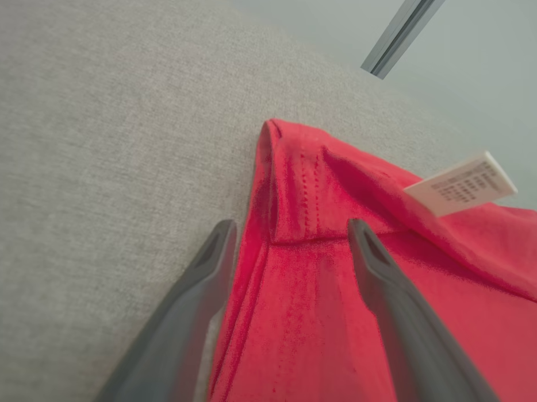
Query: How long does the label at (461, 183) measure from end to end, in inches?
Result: roughly 1.4 inches
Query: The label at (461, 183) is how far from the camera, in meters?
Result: roughly 0.104 meters
